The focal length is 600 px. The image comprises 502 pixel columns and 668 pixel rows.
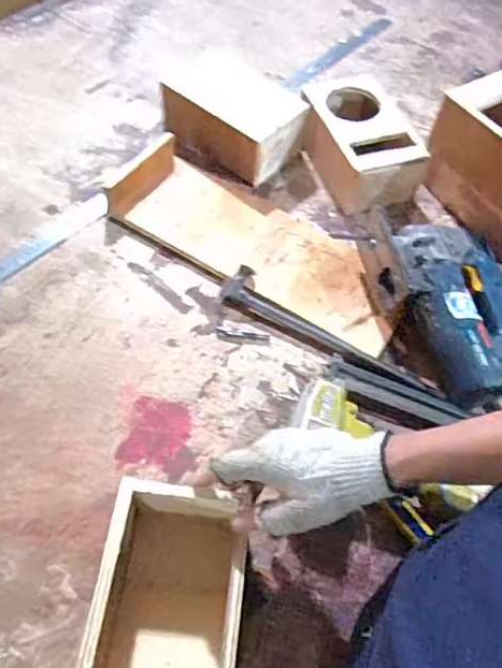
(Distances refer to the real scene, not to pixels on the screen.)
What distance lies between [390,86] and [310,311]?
1.632ft

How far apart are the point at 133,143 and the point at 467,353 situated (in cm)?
57.8

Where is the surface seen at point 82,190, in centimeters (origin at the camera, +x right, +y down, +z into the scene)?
(-24.0, -20.5, 84.7)

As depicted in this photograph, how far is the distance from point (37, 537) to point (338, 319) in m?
0.41

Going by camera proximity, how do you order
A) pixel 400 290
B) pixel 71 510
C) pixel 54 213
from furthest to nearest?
pixel 54 213
pixel 400 290
pixel 71 510

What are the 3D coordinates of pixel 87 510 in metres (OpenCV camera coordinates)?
(-0.163, 0.176, 0.611)

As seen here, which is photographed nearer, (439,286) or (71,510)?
(71,510)

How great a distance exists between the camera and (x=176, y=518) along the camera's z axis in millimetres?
597

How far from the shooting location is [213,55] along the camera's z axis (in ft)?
3.39

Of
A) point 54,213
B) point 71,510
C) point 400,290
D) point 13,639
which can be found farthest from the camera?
point 54,213

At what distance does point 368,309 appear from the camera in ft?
2.46

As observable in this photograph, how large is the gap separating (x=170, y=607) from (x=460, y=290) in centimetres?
45.9

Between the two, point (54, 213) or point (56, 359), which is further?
point (54, 213)

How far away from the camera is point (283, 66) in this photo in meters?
1.03

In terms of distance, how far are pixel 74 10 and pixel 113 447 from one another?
87.0 centimetres

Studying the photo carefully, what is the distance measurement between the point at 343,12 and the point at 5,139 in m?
0.68

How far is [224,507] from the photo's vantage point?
553mm

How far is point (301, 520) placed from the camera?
0.47 m

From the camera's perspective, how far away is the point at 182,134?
0.90m

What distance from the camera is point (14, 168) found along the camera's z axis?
0.86 m

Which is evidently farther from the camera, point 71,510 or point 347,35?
point 347,35

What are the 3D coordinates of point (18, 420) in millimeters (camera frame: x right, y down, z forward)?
(-252, 93, 660)

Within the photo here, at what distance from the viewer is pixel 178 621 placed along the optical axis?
55.9cm
